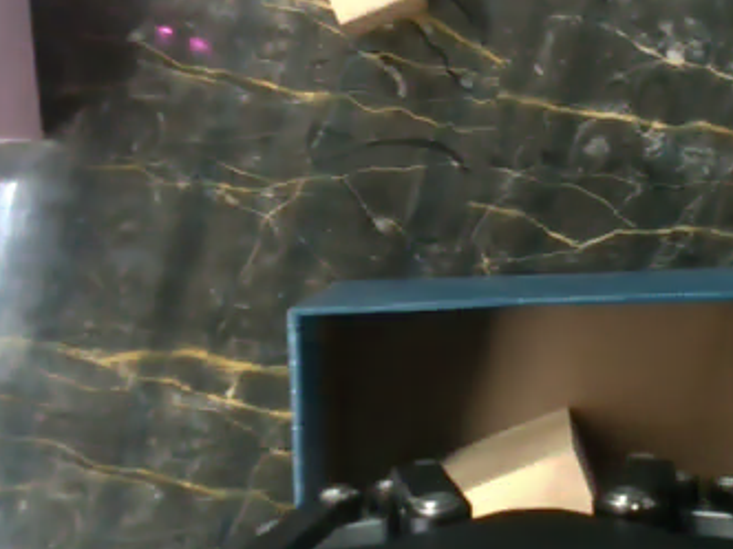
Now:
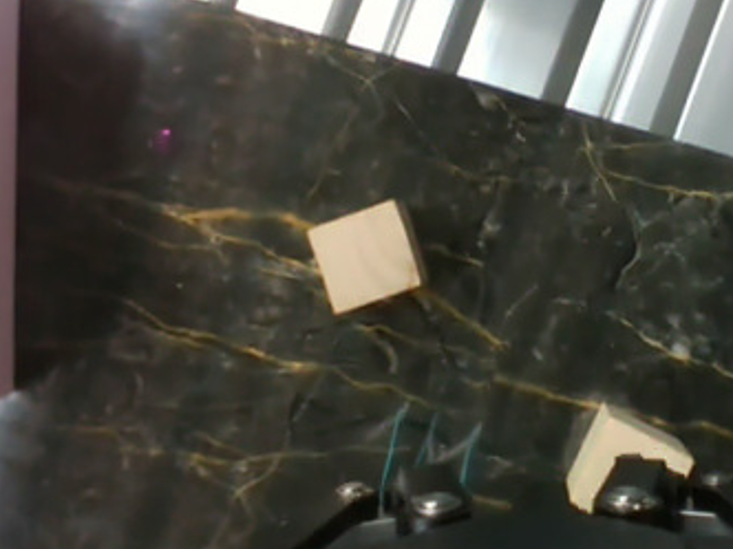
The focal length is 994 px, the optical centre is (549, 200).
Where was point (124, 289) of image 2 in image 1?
[138, 33]
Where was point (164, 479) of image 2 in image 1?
[195, 209]
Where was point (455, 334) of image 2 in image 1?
[458, 55]
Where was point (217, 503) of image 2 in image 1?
[248, 228]
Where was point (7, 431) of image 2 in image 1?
[41, 176]
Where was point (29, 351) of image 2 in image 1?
[54, 99]
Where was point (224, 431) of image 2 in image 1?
[247, 160]
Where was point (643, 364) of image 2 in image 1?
[640, 72]
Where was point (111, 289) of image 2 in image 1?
[125, 34]
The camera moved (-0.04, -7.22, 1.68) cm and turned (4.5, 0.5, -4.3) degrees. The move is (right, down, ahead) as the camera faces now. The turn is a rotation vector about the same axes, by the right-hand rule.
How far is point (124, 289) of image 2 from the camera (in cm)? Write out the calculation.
In image 1: (138, 33)
Lens distortion: small
Without the rotation = (138, 33) rotated by (-4.5, -0.5, 4.3) degrees = (143, 82)
Disparity in y = 82 - 289 = -207 px
Pixels from centre = 82 - 200 = -118 px
Depth = (focal length · move down - pixels from centre · move ahead) / disparity = (994 · (-7.22) - (-118) · 1.68) / (-207) = (-7176.68 - (-198.24)) / (-207) = -6978.44 / (-207) = 33.7 cm
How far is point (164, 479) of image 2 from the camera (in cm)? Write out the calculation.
In image 1: (195, 209)
Lens distortion: small
Without the rotation = (195, 209) rotated by (-4.5, -0.5, 4.3) degrees = (182, 260)
Disparity in y = 260 - 479 = -219 px
Pixels from centre = 260 - 200 = 60 px
Depth = (focal length · move down - pixels from centre · move ahead) / disparity = (994 · (-7.22) - 60 · 1.68) / (-219) = (-7176.68 - 100.8) / (-219) = -7277.48 / (-219) = 33.2 cm
